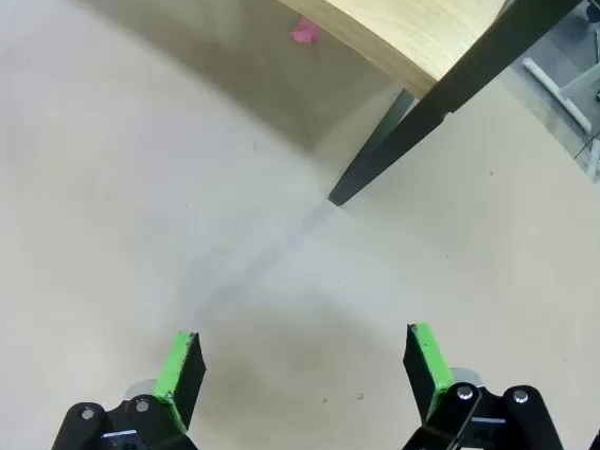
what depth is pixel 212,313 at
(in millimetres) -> Roughly 248 mm.
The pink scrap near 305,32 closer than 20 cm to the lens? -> No.
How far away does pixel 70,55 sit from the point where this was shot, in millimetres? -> Roughly 259 mm.
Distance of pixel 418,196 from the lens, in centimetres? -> Roughly 28.5 cm.
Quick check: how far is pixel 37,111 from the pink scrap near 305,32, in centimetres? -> Roughly 23.2 cm.
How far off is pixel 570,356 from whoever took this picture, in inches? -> Roughly 11.4 in.
